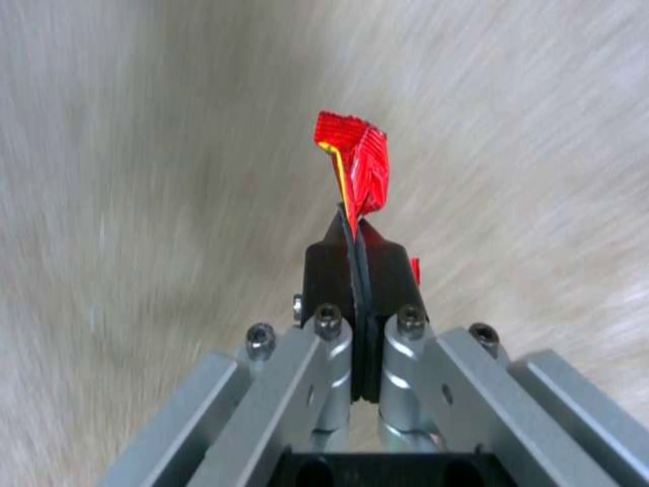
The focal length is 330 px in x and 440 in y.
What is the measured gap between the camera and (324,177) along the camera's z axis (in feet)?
0.800

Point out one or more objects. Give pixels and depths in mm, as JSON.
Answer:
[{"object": "red wrapper", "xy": [356, 168], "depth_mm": 126}]

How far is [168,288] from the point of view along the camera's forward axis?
0.223 meters

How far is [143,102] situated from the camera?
25.1 centimetres

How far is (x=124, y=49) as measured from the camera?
260 mm

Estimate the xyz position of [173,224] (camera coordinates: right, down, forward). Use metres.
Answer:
(-0.107, -0.010, 0.231)

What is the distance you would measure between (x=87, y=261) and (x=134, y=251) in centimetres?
3.2

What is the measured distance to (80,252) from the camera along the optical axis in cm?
22.4

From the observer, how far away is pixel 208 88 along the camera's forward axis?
0.839ft

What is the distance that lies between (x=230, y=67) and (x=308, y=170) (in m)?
0.090

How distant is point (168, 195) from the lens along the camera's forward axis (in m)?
0.236

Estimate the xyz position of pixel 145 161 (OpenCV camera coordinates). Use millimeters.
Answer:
(-132, -45, 241)

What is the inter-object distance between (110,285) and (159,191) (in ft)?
0.190

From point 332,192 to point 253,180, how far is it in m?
0.058

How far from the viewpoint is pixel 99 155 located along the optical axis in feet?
0.787
